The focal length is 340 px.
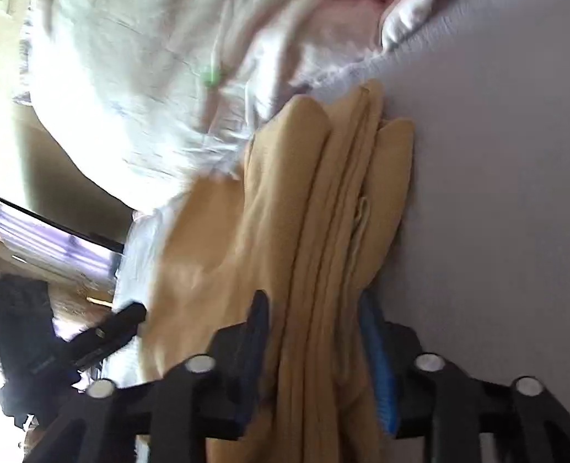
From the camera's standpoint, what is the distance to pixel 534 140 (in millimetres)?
119

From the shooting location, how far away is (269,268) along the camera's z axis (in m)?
0.144

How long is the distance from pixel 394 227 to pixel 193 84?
0.224 m

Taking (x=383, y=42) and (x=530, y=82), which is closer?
(x=530, y=82)

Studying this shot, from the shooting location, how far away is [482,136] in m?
0.143

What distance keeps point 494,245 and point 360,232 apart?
62 mm

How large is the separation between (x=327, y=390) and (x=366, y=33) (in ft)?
0.778

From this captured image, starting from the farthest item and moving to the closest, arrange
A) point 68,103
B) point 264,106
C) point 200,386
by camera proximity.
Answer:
1. point 68,103
2. point 264,106
3. point 200,386

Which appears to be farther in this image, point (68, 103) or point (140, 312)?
point (68, 103)

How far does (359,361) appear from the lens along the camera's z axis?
0.137 metres

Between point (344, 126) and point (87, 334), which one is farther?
point (87, 334)

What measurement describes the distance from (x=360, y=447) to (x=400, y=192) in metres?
0.126

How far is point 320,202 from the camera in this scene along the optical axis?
155 millimetres

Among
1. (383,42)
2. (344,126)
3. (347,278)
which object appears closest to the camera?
(347,278)

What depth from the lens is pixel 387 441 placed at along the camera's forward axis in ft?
0.419

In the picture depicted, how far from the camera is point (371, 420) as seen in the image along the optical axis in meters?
0.129

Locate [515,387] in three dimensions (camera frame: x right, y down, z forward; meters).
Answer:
(0.055, 0.039, 0.062)

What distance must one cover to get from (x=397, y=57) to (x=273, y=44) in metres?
0.096

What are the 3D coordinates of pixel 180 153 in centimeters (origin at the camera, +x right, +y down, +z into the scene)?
(-12.0, -8.7, 36.7)

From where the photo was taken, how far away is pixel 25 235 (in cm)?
168.5

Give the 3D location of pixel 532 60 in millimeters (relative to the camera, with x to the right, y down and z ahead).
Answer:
(129, -89, 125)

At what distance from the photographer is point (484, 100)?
0.146 metres

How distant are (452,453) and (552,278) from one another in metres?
0.089
